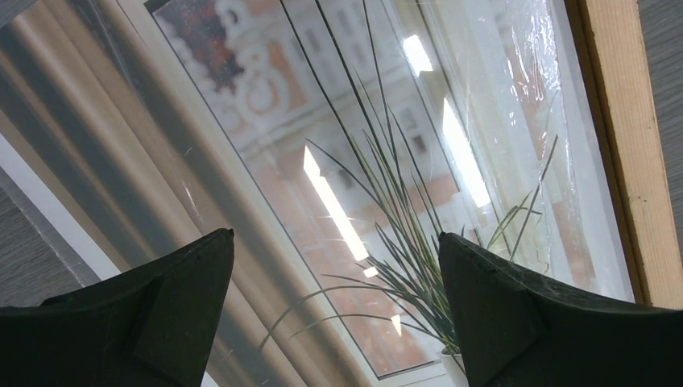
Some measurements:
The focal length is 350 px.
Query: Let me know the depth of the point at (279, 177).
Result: 19.2 centimeters
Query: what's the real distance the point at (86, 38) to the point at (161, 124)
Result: 5.2 centimeters
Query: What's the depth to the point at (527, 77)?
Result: 16.3 centimeters
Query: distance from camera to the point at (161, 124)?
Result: 18.4 centimeters
